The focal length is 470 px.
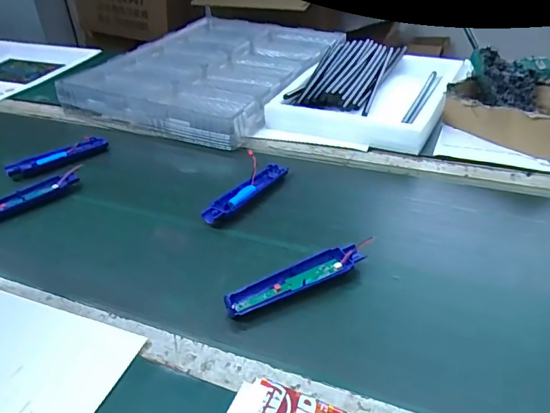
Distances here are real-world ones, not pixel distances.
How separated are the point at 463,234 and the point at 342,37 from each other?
72.0 centimetres

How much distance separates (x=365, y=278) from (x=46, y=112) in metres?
0.870

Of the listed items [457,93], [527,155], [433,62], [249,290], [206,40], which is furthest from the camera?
[206,40]

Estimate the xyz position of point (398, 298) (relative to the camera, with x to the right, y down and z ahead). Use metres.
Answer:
(0.148, 0.110, 0.563)

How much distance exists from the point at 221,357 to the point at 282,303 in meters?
0.096

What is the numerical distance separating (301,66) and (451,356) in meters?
0.671

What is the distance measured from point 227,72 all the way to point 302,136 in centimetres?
33.2

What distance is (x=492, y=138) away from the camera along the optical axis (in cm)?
75.7

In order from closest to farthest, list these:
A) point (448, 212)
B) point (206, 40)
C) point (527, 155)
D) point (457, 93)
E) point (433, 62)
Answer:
point (448, 212) → point (527, 155) → point (457, 93) → point (433, 62) → point (206, 40)

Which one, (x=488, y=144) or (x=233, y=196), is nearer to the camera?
(x=233, y=196)

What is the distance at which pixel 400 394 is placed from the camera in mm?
550

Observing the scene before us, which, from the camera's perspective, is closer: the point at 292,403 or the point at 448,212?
the point at 292,403

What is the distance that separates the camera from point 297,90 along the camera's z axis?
35.32 inches

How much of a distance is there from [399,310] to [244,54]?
2.646ft

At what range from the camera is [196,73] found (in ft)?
3.449

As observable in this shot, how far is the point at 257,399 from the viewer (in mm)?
406

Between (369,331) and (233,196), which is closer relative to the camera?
(369,331)

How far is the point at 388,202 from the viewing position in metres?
0.700

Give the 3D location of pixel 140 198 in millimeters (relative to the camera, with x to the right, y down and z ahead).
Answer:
(-210, -13, 737)

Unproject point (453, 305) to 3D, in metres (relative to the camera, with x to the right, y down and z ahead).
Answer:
(0.218, 0.120, 0.571)

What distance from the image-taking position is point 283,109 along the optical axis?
876 mm

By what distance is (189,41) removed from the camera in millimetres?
1255

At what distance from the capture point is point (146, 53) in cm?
117.9
